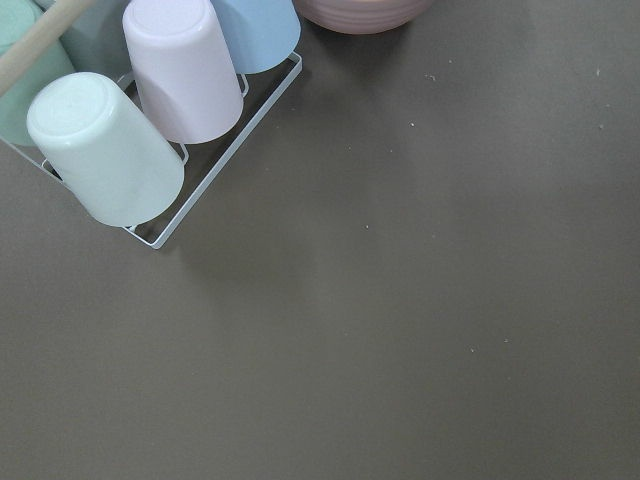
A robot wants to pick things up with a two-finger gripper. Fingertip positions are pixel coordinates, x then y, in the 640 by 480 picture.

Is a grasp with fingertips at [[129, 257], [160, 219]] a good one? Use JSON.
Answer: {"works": false, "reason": "blocked"}

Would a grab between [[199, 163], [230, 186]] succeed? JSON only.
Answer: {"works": false, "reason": "blocked"}

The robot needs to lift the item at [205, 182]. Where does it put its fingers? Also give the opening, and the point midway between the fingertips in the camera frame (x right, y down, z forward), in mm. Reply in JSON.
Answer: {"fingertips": [[221, 144], [242, 160]], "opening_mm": 26, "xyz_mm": [-82, -84, 433]}

